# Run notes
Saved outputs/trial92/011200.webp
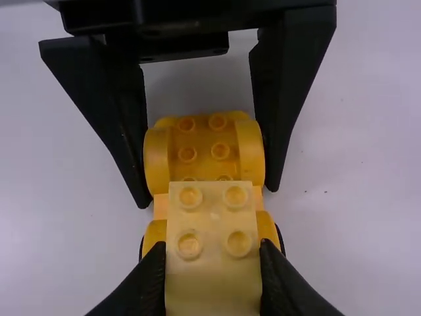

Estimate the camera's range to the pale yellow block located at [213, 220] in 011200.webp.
It's about 9.3cm away.

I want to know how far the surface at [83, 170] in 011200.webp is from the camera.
15.0cm.

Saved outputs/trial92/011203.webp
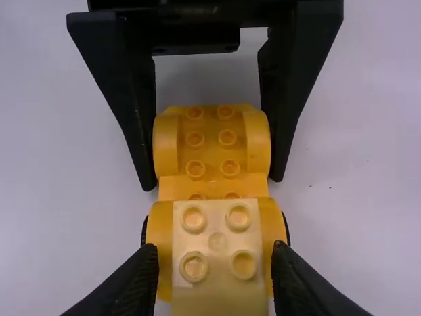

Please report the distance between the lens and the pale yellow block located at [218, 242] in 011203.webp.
About 9.4cm.

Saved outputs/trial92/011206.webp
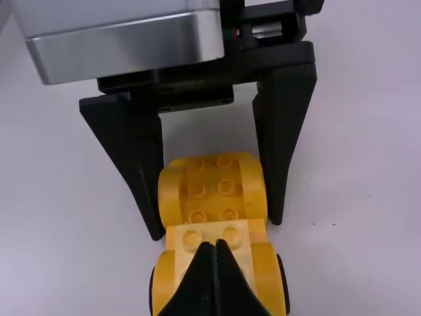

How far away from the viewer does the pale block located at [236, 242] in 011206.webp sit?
It's 10.8cm away.

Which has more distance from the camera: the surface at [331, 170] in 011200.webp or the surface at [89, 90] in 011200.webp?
That would be the surface at [331, 170] in 011200.webp.

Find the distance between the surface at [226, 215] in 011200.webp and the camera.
Maybe 9.4cm.

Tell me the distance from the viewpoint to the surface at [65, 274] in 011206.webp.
That's 14.9cm.

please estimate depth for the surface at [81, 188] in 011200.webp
The camera is 14.7cm from the surface at [81, 188] in 011200.webp.

